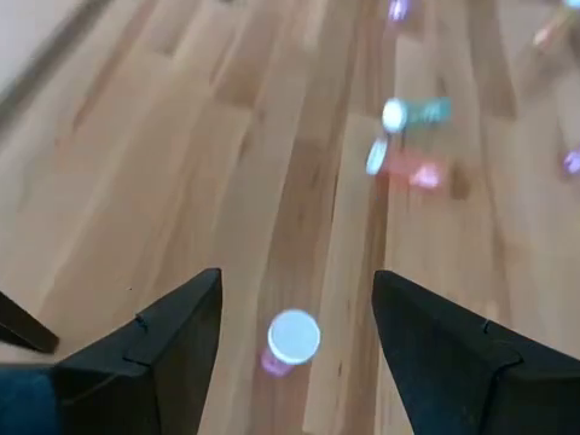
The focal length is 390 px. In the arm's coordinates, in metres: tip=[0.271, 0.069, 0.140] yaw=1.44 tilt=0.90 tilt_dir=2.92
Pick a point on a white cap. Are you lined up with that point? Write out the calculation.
White cap: at (295, 331)
Spot straight below the gripper: (258, 383)
Offset right in the picture ≈ 0.014 m
Offset up in the picture ≈ 0.016 m
Picture right, in the arm's axes = (cos(yaw), sin(yaw)) = (cos(1.44), sin(1.44)) = (0.130, 0.991)
Picture up, in the arm's axes = (-sin(yaw), cos(yaw)) = (-0.991, 0.130)
Move = offset right × picture right + offset up × picture up = 0.014 × (0.130, 0.991) + 0.016 × (-0.991, 0.130) = (-0.014, 0.016) m
Goal = tip + move = (0.271, 0.069) + (-0.014, 0.016) = (0.257, 0.085) m
Distance to move = √((-0.014)² + 0.016²) = 0.021 m
Lined up (within 0.02 m)? 0.021 ≥ 0.02, so no
